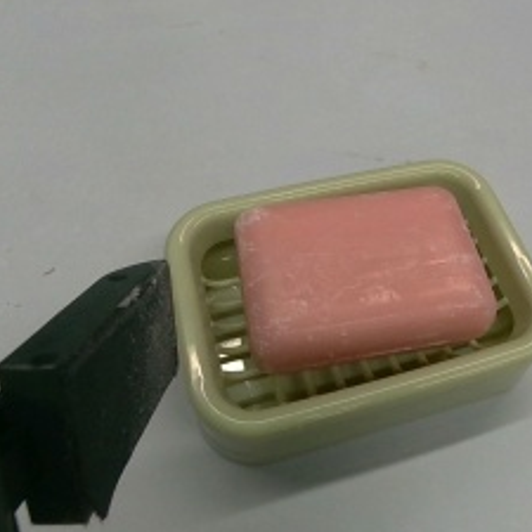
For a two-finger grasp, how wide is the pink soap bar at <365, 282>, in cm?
5.1
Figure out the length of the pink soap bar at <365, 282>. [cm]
7.4
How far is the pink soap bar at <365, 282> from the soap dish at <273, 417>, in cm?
4.8
